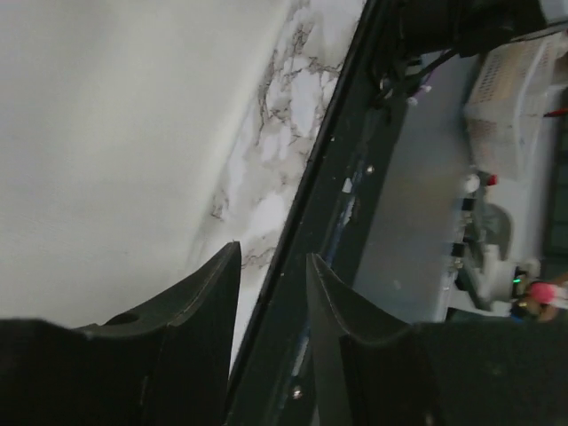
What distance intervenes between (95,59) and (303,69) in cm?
17.0

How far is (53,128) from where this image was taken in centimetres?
15.0

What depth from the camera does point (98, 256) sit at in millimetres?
170

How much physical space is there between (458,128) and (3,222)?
0.72 m

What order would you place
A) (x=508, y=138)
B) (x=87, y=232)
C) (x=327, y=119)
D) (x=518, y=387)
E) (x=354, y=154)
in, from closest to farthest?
(x=518, y=387), (x=87, y=232), (x=327, y=119), (x=354, y=154), (x=508, y=138)

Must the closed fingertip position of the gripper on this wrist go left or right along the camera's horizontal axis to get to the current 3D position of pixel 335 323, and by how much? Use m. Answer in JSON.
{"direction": "right", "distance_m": 0.017}

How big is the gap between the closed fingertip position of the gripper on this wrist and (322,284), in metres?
0.05

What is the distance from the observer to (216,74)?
0.22 metres

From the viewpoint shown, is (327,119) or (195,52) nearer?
(195,52)

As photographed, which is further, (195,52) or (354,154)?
(354,154)

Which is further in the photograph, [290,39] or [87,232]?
[290,39]

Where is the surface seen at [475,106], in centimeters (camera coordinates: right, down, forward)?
(36.5, -21.3, 66.6)

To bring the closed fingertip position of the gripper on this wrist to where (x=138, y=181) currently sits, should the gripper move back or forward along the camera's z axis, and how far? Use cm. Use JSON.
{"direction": "forward", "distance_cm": 3.4}

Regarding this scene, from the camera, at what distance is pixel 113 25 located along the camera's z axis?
0.17 meters

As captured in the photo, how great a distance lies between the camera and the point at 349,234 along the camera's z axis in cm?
36.7

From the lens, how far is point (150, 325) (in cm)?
7.3

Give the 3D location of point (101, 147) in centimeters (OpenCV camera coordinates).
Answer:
(-8.9, -3.4, 16.7)

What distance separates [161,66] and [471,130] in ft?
2.30

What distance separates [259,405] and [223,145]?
20.6 centimetres

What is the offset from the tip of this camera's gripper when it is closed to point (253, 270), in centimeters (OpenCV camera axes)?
(-1.8, 2.1, 11.2)

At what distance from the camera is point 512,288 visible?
34.97 inches

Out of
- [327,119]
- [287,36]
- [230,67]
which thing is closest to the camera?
[230,67]

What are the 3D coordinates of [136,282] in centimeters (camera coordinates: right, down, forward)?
(-8.1, 3.6, 18.8)

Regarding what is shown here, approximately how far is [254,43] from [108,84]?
0.367 feet

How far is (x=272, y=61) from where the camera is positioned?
10.06 inches

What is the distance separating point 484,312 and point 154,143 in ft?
3.47

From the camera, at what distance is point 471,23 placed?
0.35 metres
